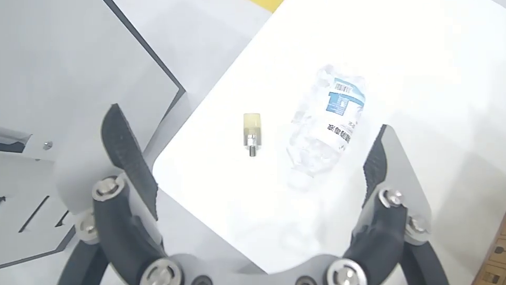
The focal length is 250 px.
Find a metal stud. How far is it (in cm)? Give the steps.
Position in the image: (252, 133)
Endpoints: (252, 113), (252, 156)
Size in the image = 156 - 113 = 43 px
Physical size ≈ 6.1 cm
Depth = focal length · physical size / size in the image = 250 · 6.1 / 43 = 35.5 cm
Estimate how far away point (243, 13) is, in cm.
115.3
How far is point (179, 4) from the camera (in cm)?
117.1
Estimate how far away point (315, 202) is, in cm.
34.1
